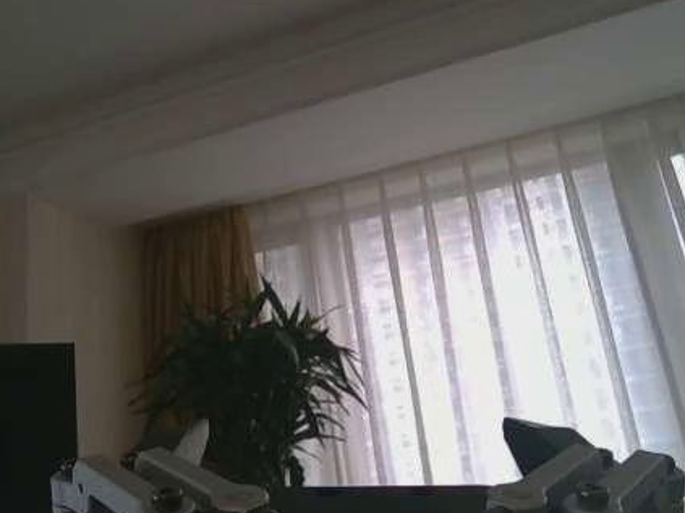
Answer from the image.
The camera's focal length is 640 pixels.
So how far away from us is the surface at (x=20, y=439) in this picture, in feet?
6.2 ft
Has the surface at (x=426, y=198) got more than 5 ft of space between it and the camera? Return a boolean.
true
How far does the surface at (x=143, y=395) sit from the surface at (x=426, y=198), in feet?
4.9 ft
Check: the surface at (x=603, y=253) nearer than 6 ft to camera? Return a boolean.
false
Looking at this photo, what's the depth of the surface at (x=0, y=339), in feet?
7.3 ft
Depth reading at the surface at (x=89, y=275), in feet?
8.5 ft
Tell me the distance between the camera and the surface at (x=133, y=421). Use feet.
8.6 ft
